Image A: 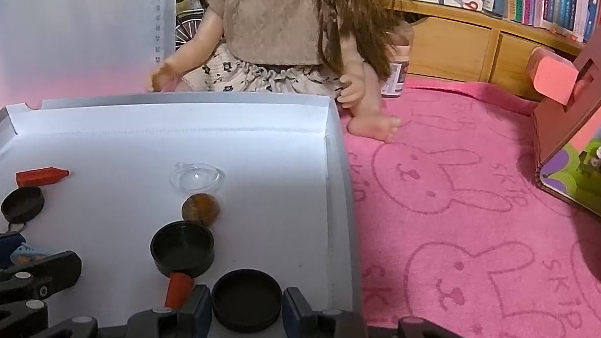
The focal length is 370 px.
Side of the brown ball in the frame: left.
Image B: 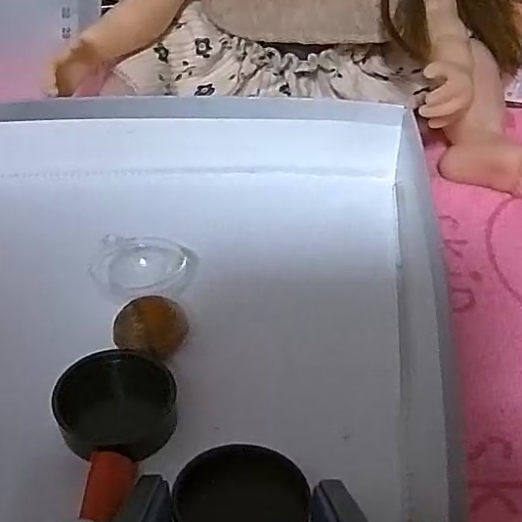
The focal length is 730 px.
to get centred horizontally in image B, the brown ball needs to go right.
